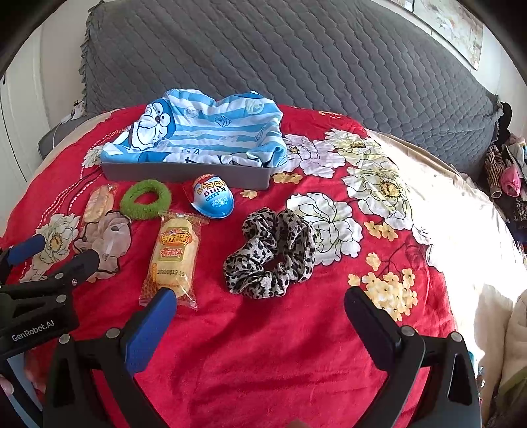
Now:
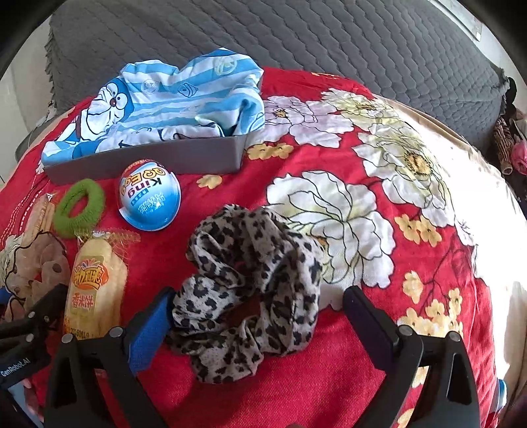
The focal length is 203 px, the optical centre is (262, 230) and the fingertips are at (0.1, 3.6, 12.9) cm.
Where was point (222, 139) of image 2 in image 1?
[261, 168]
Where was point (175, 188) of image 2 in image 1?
[231, 195]
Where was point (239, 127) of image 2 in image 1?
[272, 162]
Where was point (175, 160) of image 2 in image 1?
[228, 177]
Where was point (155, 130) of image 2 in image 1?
[215, 156]
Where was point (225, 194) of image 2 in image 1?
[260, 202]
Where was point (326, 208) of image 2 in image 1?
[320, 214]
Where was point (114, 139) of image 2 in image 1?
[180, 155]
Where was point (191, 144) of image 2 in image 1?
[241, 169]
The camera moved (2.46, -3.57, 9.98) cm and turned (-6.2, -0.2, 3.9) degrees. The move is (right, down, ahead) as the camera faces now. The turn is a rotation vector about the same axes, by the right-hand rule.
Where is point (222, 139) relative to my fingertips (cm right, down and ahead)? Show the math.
Match in image 1: (261, 168)
Lens distortion: too large to triangulate
Depth by eye ~ 14.3 cm
Right of the camera ~ -3.1 cm
Down from the camera ~ -7.0 cm
From the fingertips = (right, down, depth) - fingertips = (-3.1, -7.0, 14.3) - (0.1, 3.6, 12.9) = (-3.2, -10.6, 1.4) cm
Between the fingers? no
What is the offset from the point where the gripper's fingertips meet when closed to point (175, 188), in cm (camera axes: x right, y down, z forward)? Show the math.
Match in image 1: (231, 195)
Lens distortion: too large to triangulate
Depth by eye ~ 14.1 cm
Right of the camera ~ -6.5 cm
Down from the camera ~ -3.1 cm
From the fingertips = (right, down, depth) - fingertips = (-6.5, -3.1, 14.1) - (0.1, 3.6, 12.9) = (-6.6, -6.7, 1.2) cm
Between the fingers? no
